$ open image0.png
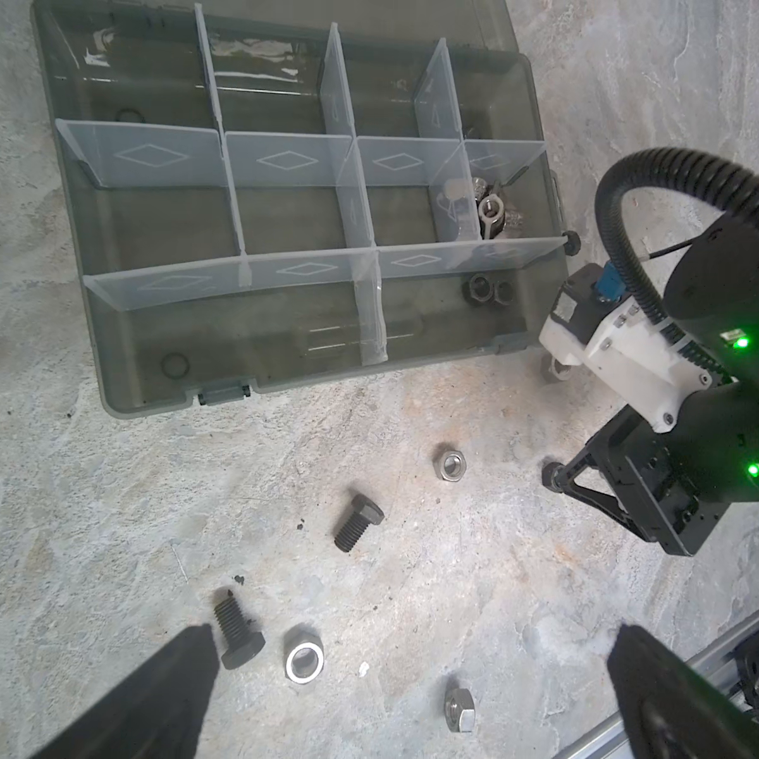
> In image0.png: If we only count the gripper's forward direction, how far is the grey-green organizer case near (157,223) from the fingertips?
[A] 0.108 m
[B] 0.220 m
[B] 0.220 m
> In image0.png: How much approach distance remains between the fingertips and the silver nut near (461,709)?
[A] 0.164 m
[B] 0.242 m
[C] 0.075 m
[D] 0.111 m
[D] 0.111 m
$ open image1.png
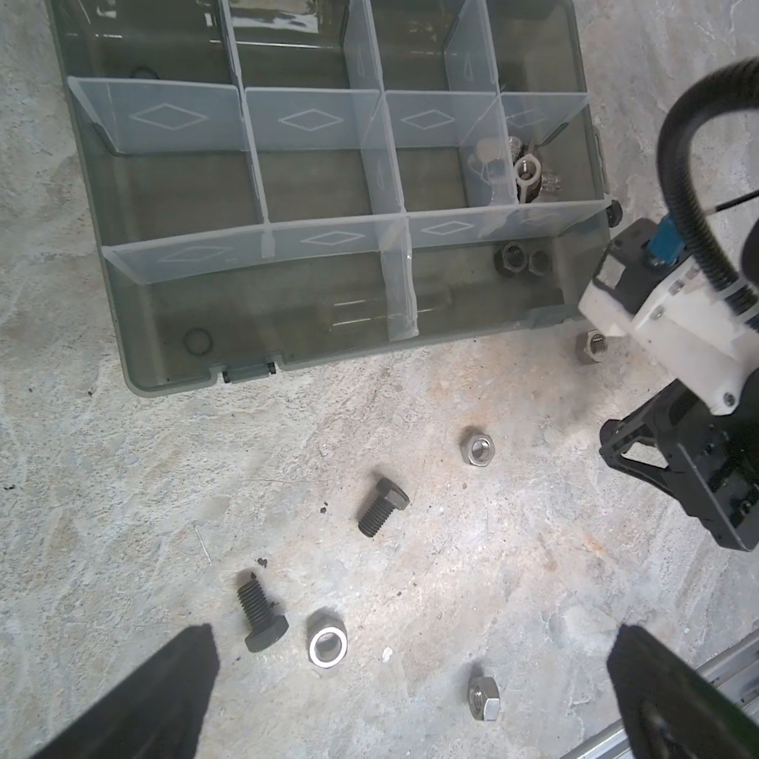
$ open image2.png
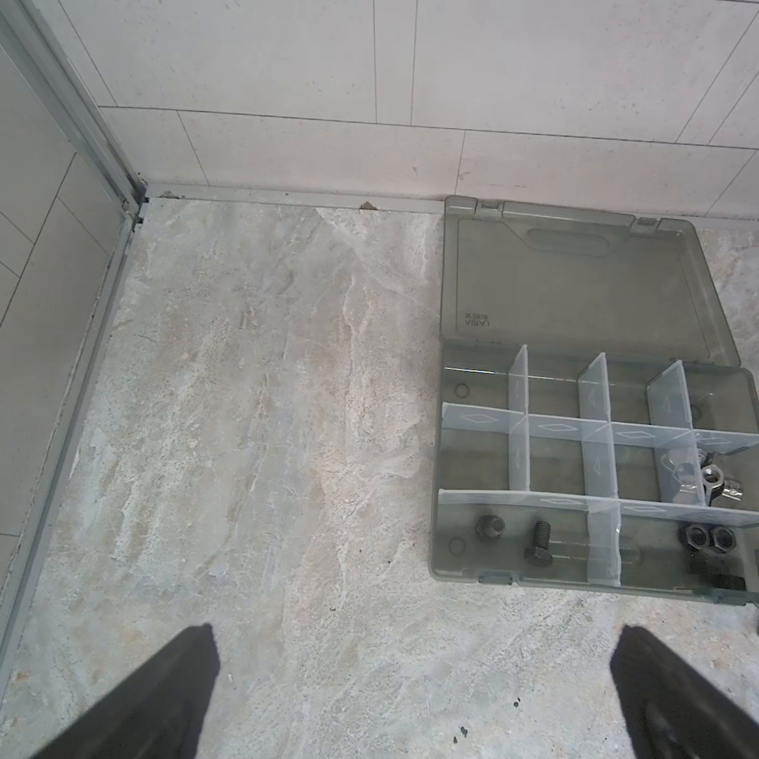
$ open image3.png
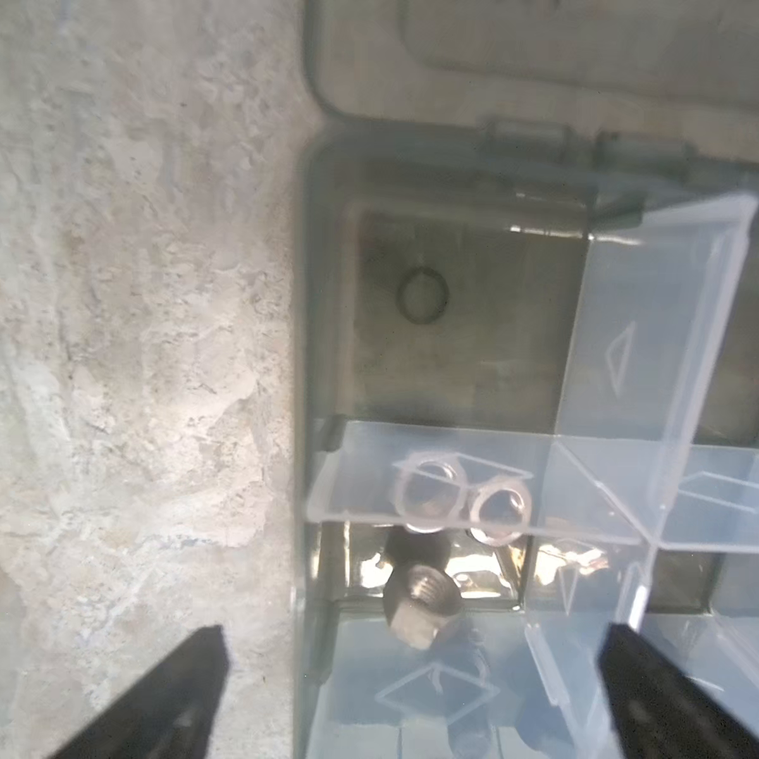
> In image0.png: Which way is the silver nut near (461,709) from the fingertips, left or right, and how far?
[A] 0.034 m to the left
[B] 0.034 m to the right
[B] 0.034 m to the right
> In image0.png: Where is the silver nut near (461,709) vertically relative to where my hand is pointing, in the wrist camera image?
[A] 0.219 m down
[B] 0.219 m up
[A] 0.219 m down
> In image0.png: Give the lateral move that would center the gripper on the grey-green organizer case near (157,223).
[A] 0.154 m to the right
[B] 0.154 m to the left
[B] 0.154 m to the left
